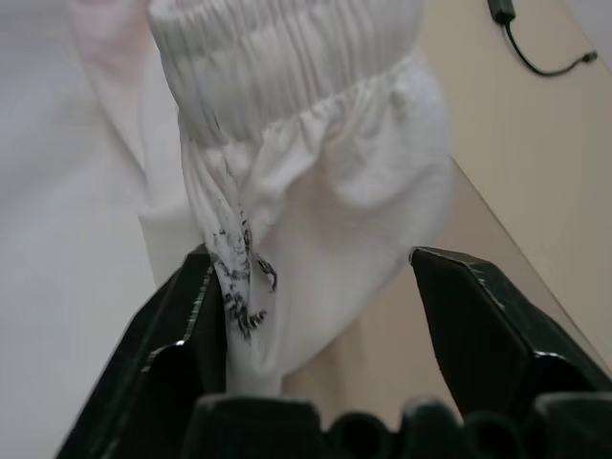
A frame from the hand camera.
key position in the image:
Not visible.
can see the waistband cloth:
YES.
distance camera to pixel column 248, row 215 (inches):
3.0
depth of pixel column 237, row 116 (inches):
3.0
